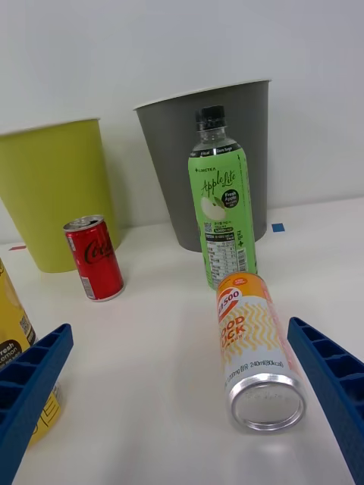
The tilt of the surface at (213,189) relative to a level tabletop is 90 degrees.
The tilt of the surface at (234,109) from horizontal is 78 degrees.
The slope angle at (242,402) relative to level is 89 degrees.
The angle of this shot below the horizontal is 23 degrees.
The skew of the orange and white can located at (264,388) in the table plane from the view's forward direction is 7 degrees.
